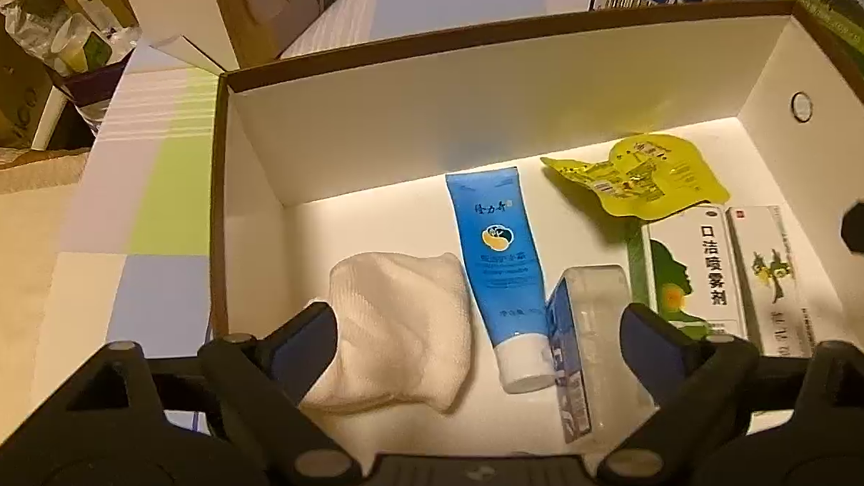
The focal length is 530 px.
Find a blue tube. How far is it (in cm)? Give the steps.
Pixel: (495, 258)
Endpoints: (471, 292), (542, 274)
Apparent size = sqrt((542 - 471)^2 + (292 - 274)^2) = 73 px
Real size: about 4.2 cm
Distance = focal length * real size / apparent size = 530 * 4.2 / 73 = 30.5 cm
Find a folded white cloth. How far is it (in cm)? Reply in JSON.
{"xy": [402, 329], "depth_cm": 24.5}
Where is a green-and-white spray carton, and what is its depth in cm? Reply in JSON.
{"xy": [695, 279], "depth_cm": 27.5}
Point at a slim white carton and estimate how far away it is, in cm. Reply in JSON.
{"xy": [773, 279], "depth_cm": 28.2}
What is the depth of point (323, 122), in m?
0.271
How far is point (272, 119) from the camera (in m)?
0.258
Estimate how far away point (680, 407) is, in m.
0.074
